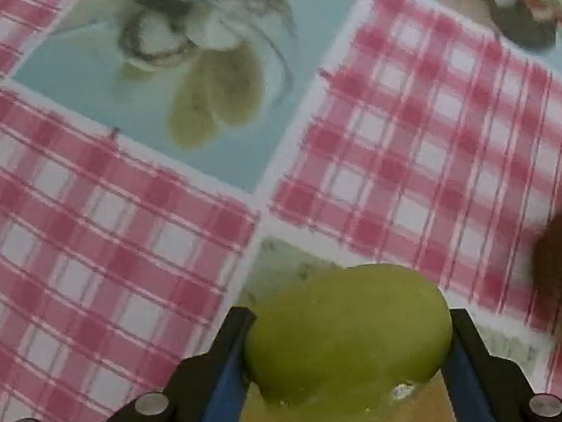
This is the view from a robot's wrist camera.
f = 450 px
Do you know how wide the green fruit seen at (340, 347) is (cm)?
5
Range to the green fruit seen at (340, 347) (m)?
0.09
